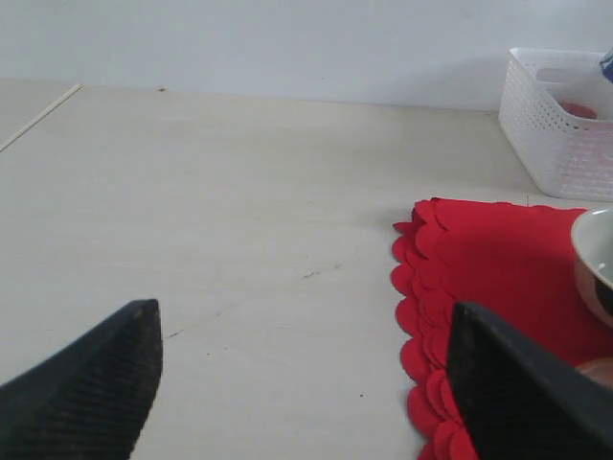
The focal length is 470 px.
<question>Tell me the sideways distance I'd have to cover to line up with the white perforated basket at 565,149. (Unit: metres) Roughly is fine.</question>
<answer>right by 0.23 metres</answer>
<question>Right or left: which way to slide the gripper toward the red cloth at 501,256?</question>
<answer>right</answer>
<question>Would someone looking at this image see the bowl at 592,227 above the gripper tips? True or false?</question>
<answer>true</answer>
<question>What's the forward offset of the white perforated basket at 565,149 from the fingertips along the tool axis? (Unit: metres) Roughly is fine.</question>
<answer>0.31 metres</answer>
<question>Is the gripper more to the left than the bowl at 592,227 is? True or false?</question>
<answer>true</answer>
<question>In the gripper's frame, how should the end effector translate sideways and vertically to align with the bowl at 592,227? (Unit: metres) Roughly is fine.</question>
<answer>right by 0.20 metres / down by 0.05 metres</answer>
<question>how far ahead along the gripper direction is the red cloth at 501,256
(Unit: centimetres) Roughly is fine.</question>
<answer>21 centimetres</answer>
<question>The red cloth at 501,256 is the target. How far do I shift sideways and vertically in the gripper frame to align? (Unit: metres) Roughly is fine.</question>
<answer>right by 0.14 metres / down by 0.08 metres</answer>
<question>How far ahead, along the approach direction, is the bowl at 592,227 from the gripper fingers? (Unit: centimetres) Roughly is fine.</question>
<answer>20 centimetres</answer>
